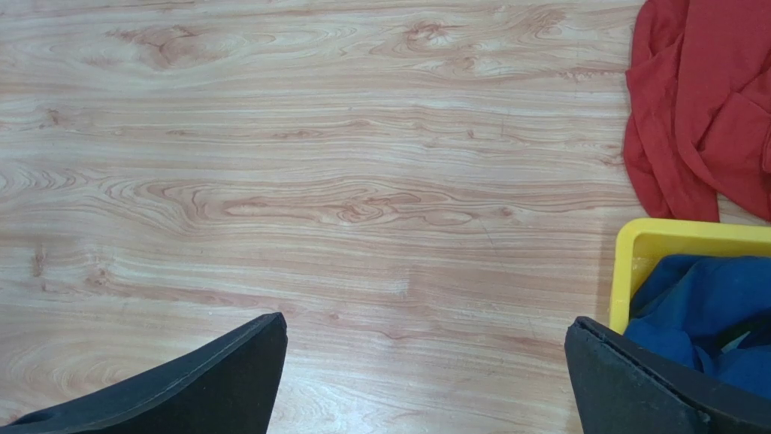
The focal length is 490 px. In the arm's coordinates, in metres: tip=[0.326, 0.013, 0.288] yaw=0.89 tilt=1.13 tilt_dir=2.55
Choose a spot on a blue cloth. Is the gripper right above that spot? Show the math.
Blue cloth: at (733, 317)
Spot straight below the gripper: (493, 365)
Error right in the image ≈ 0.162 m
Error up in the image ≈ 0.024 m
Image right, in the arm's axes = (cos(yaw), sin(yaw)) = (cos(0.89), sin(0.89)) = (0.629, 0.777)
Image up, in the arm's axes = (-sin(yaw), cos(yaw)) = (-0.777, 0.629)
Move = error right · image right + error up · image up = 0.162 · (0.629, 0.777) + 0.024 · (-0.777, 0.629) = (0.083, 0.141) m
Goal = tip + move = (0.326, 0.013) + (0.083, 0.141) = (0.409, 0.154) m
Length of the move = √(0.083² + 0.141²) = 0.164 m
Lined up (within 0.02 m)? 0.164 ≥ 0.02, so no
